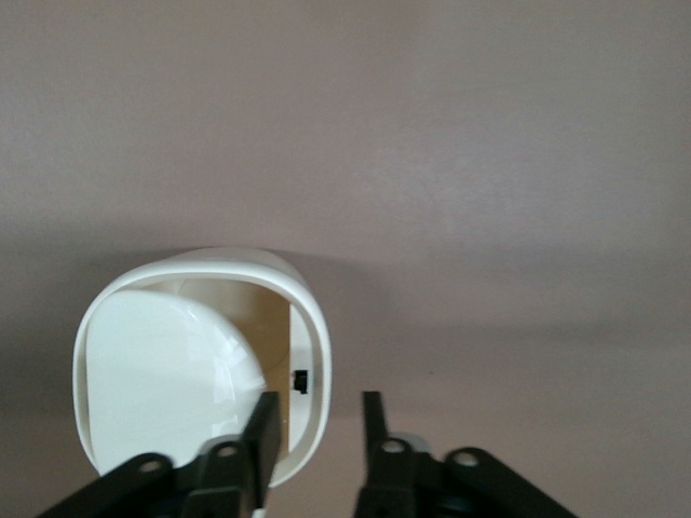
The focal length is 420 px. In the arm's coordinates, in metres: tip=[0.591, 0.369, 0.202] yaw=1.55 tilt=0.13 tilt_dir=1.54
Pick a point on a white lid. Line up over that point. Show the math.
White lid: pixel (162, 372)
Where the gripper would land: (315, 342)
Error right in the image ≈ -0.079 m
Error up in the image ≈ -0.012 m
Image right, in the arm's axes = (cos(yaw), sin(yaw)) = (cos(1.55), sin(1.55)) = (0.021, 1.000)
Image up, in the arm's axes = (-sin(yaw), cos(yaw)) = (-1.000, 0.021)
Move = error right · image right + error up · image up = -0.079 · (0.021, 1.000) + (-0.012) · (-1.000, 0.021) = (0.010, -0.079) m
Target = tip + move = (0.591, 0.369) + (0.010, -0.079) = (0.601, 0.290) m
Length of the move = √(0.010² + (-0.079)²) = 0.080 m
Lined up before the move (within 0.02 m)? 0.080 ≥ 0.02, so no
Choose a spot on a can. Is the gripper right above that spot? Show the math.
Can: pixel (200, 270)
Where the gripper would land: (315, 342)
Error right in the image ≈ -0.058 m
Error up in the image ≈ 0.041 m
Image right, in the arm's axes = (cos(yaw), sin(yaw)) = (cos(1.55), sin(1.55)) = (0.021, 1.000)
Image up, in the arm's axes = (-sin(yaw), cos(yaw)) = (-1.000, 0.021)
Move = error right · image right + error up · image up = -0.058 · (0.021, 1.000) + 0.041 · (-1.000, 0.021) = (-0.042, -0.057) m
Target = tip + move = (0.591, 0.369) + (-0.042, -0.057) = (0.549, 0.312) m
Length of the move = √((-0.042)² + (-0.057)²) = 0.071 m
Lined up (within 0.02 m)? 0.071 ≥ 0.02, so no
